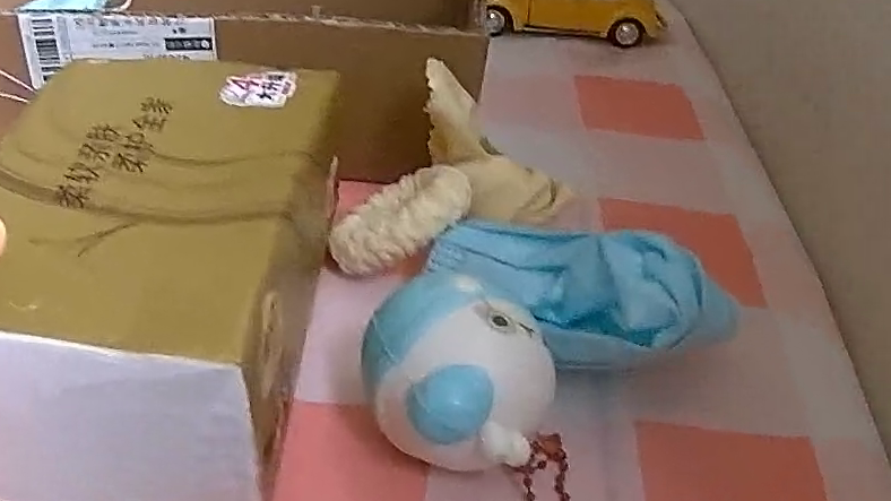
[request] What's the blue-and-white plush toy @ 457,368's width?
[reply] Around 0.048 m across.
[request] I'd like the distance from the camera to the cream scrunchie @ 406,215.
[reply] I'd estimate 0.250 m.
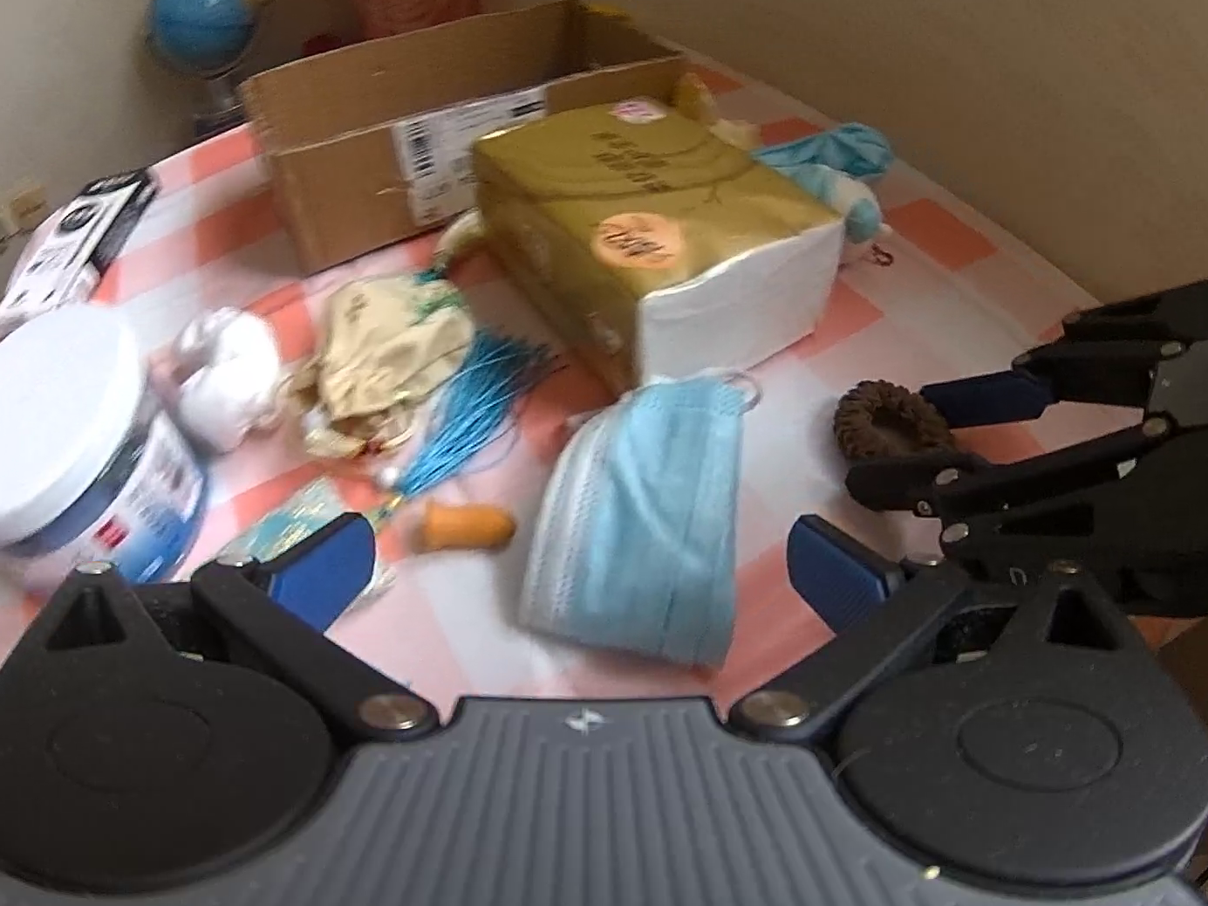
[request] What's the blue face mask @ 632,565's width?
[reply] Around 0.054 m across.
[request] I'd like the distance from the camera to the blue face mask @ 632,565.
[reply] I'd estimate 0.170 m.
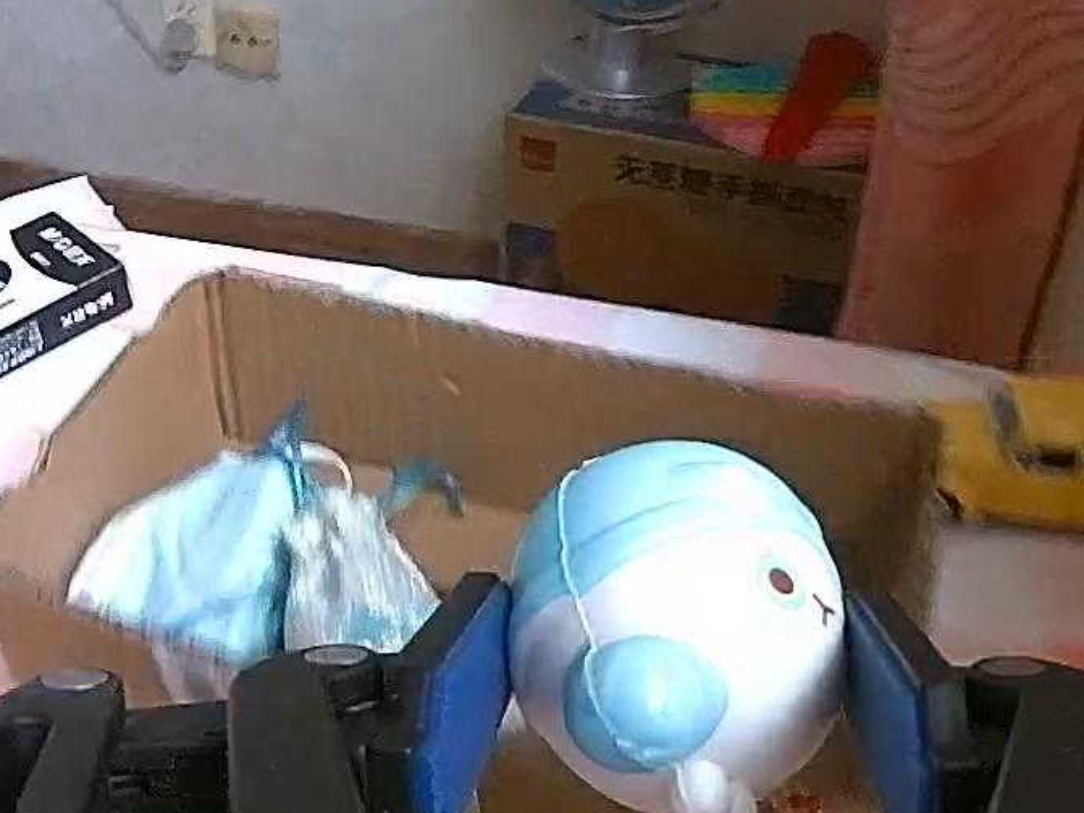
[request] What's the round blue-and-white plush toy @ 680,603's width?
[reply] Around 0.042 m across.
[request] I'd like the distance from the camera to the light blue face mask @ 249,560.
[reply] I'd estimate 0.299 m.
